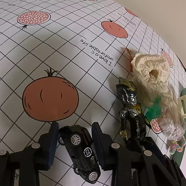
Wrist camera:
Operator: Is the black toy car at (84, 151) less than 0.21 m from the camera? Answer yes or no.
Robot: Yes.
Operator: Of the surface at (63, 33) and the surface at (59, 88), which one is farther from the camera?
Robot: surface at (63, 33)
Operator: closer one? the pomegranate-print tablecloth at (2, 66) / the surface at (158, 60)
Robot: pomegranate-print tablecloth at (2, 66)
